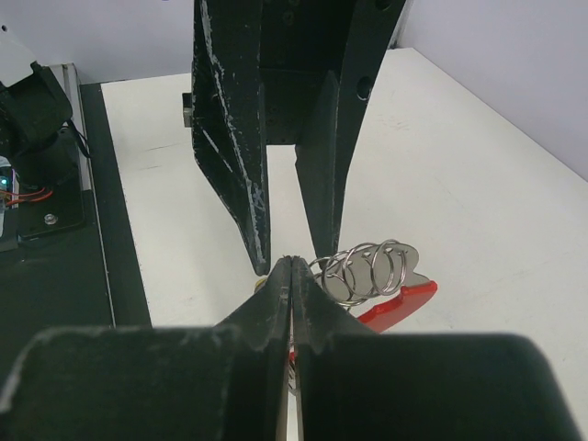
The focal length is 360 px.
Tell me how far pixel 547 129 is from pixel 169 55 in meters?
0.737

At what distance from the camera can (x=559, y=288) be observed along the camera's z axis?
44.3 centimetres

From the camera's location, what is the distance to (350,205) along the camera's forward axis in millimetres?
500

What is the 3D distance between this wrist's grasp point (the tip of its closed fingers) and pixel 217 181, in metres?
0.061

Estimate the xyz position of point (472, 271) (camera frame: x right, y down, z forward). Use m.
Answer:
(0.222, 0.058, 0.446)

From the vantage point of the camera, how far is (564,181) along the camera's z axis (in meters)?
0.589

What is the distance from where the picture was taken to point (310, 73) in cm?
16.4

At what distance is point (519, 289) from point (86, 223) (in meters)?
0.533

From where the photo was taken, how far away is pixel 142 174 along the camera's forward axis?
0.499 m

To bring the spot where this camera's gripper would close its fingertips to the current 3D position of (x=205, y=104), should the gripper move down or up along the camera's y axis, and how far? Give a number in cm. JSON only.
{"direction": "up", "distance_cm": 7.3}

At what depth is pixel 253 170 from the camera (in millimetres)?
143

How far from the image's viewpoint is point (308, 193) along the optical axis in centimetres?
18.3

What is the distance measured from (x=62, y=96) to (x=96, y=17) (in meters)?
0.330

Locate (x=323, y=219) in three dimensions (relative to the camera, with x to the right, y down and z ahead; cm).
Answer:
(1.3, -0.3, 16.7)

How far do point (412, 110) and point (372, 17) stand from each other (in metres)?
0.599

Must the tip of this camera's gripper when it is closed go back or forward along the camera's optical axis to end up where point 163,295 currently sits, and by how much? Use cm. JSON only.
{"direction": "forward", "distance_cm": 23.4}

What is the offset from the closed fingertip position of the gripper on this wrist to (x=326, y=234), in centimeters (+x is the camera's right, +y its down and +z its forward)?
(1.6, -1.3, 1.7)

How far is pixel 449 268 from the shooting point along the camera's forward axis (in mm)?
445

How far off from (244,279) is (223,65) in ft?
0.998

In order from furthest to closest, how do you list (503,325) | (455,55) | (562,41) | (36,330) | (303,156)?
(455,55)
(562,41)
(503,325)
(36,330)
(303,156)

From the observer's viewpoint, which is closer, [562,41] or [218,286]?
[218,286]

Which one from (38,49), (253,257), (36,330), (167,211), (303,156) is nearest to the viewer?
(253,257)

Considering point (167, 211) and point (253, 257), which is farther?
point (167, 211)

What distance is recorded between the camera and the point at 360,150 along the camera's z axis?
585 mm

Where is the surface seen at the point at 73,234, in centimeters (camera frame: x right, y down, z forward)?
(-26.1, 1.1, 41.8)

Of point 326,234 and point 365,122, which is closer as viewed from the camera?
point 326,234

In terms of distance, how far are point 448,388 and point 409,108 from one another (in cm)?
72.7
